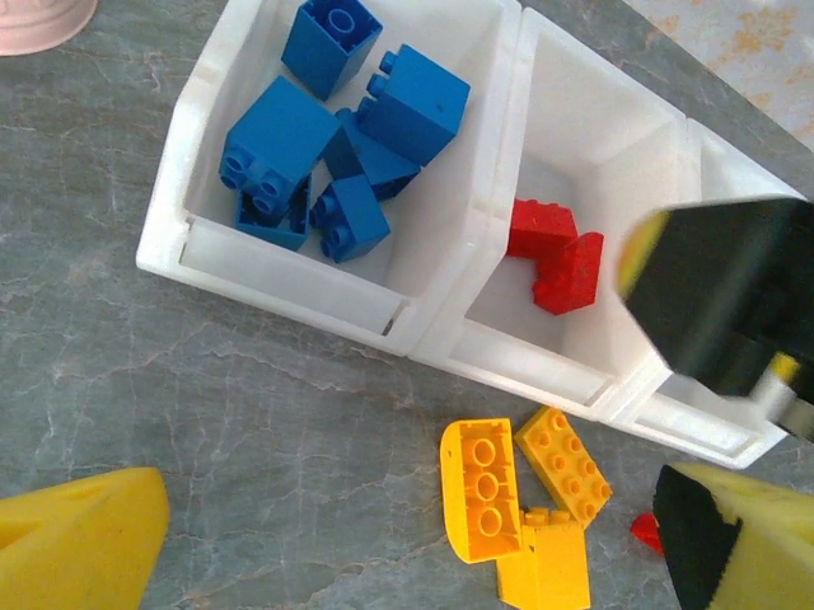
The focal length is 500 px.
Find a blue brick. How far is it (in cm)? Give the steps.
Pixel: (349, 216)
Edge pixels: (321, 231), (378, 203)
Apparent span = sqrt((378 - 321)^2 + (231 - 203)^2) = 64 px
True span: about 3.1 cm
Distance from the camera = focal length * true span / apparent span = 500 * 3.1 / 64 = 24.2 cm
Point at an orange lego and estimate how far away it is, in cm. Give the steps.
Pixel: (478, 479)
Edge pixels: (473, 419), (486, 560)
Apparent span = sqrt((486 - 473)^2 + (560 - 419)^2) = 142 px
True span: about 6.4 cm
Distance from the camera = focal length * true span / apparent span = 500 * 6.4 / 142 = 22.5 cm
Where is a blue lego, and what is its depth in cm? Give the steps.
Pixel: (413, 117)
Edge pixels: (371, 80), (456, 132)
Apparent span = sqrt((456 - 371)^2 + (132 - 80)^2) = 100 px
True span: about 4.5 cm
Distance from the camera = focal length * true span / apparent span = 500 * 4.5 / 100 = 22.5 cm
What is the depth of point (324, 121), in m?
0.208
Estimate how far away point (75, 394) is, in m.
0.196
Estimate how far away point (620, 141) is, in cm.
31.0
